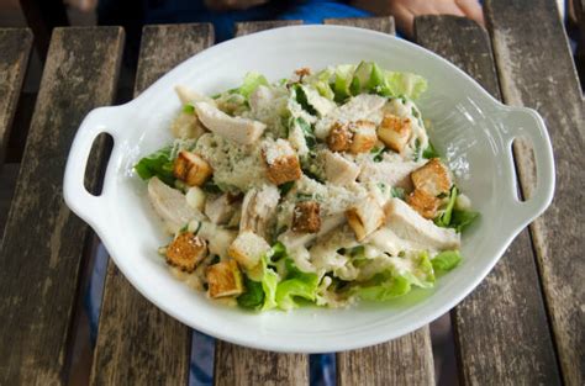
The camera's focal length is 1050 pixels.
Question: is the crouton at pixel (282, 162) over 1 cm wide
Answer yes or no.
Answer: Yes.

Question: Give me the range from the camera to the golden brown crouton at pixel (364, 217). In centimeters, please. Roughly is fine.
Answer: 71

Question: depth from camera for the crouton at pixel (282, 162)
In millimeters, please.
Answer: 743

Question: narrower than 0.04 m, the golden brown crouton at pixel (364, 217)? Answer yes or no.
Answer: Yes.

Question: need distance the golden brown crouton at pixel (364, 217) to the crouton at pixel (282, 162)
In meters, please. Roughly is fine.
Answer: 0.07

